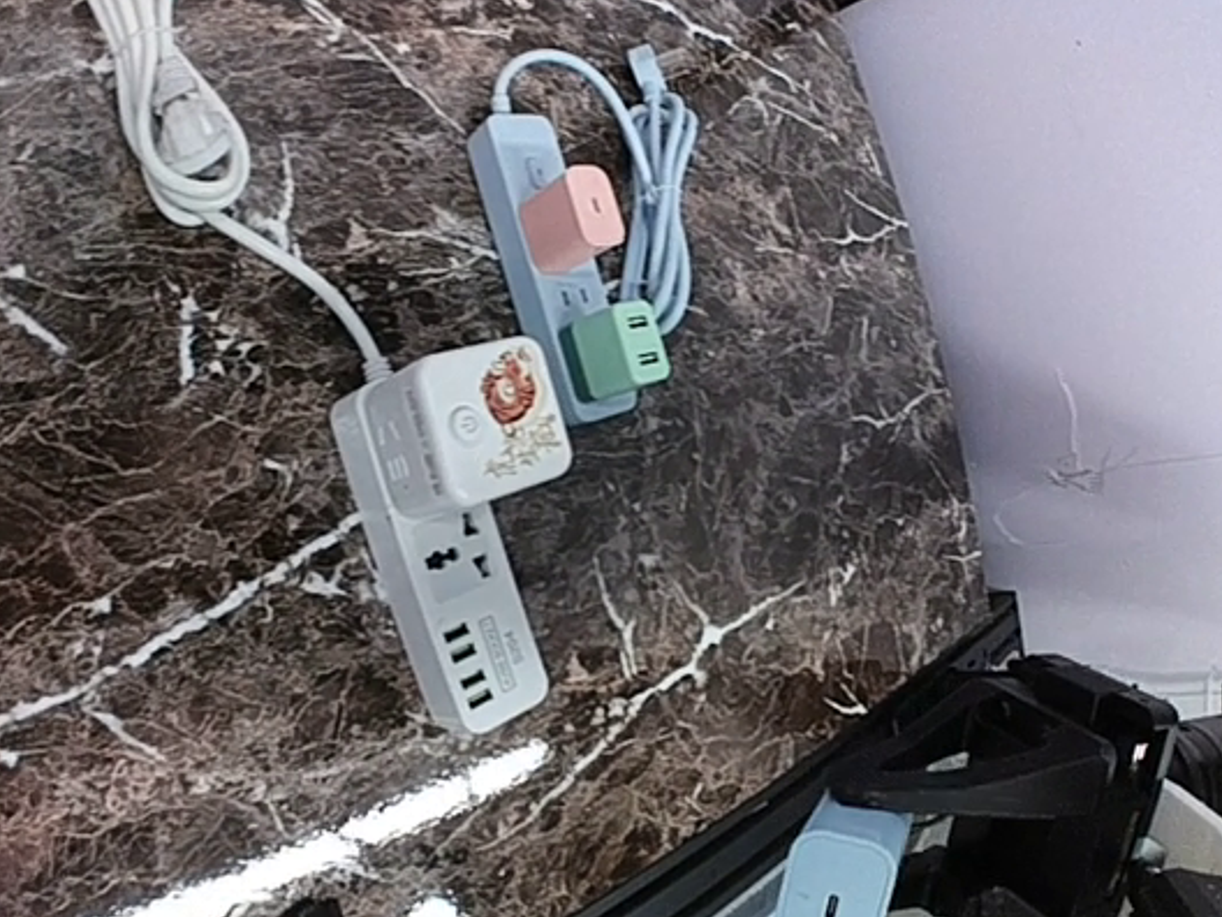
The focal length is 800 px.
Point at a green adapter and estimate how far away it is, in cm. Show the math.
Position in the image: (619, 350)
Edges: (570, 365), (660, 335)
Size in the image = sqrt((660 - 570)^2 + (365 - 335)^2) = 95 px
Real size: about 4.7 cm
Distance = focal length * real size / size in the image = 800 * 4.7 / 95 = 39.6 cm
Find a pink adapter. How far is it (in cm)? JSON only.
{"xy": [570, 211], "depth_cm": 35.2}
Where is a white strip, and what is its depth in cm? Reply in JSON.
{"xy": [445, 508], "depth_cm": 28.9}
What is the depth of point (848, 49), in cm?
72.1
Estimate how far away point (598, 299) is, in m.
0.409
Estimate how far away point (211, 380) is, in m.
0.295
